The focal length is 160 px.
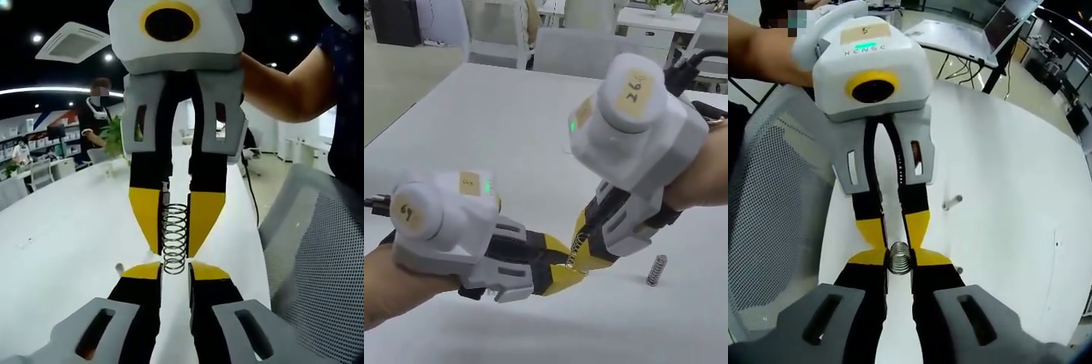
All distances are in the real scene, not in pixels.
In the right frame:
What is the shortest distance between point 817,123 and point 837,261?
0.244 m

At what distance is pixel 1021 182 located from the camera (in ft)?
1.100

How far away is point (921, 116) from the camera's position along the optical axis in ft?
0.384

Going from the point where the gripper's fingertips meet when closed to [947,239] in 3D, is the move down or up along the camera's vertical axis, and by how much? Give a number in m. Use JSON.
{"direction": "down", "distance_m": 0.039}

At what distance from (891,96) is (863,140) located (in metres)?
0.044

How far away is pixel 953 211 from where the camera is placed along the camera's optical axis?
0.283 metres

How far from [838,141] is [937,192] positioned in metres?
0.216

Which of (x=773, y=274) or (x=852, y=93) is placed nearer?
(x=852, y=93)

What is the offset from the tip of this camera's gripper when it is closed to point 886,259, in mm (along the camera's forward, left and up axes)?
(-29, 7, 9)

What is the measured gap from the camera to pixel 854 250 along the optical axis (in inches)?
9.28

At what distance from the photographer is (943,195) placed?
293mm

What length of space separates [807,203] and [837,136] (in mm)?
204

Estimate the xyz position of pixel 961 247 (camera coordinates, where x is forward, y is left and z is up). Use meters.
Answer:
(0.261, -0.093, -0.116)

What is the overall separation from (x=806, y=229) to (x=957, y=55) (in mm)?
498

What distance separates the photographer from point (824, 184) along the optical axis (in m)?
0.301

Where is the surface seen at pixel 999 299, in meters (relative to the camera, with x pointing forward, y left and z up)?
(0.228, -0.192, -0.240)

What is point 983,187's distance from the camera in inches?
12.27

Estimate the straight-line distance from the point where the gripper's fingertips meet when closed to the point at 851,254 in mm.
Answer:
149

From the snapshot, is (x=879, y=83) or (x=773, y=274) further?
(x=773, y=274)

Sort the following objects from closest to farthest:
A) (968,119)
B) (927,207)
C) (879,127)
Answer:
(927,207), (879,127), (968,119)

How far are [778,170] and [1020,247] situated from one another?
1.588 feet

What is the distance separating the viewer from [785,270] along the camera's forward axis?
173mm

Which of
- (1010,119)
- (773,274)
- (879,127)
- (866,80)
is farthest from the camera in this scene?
(1010,119)

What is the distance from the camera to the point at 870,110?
9.9 centimetres

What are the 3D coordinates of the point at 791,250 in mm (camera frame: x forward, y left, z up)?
(199, 195, -118)

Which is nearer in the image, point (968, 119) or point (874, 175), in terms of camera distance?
point (874, 175)

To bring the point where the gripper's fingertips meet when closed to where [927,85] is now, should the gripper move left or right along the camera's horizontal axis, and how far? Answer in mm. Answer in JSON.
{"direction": "right", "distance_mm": 19}
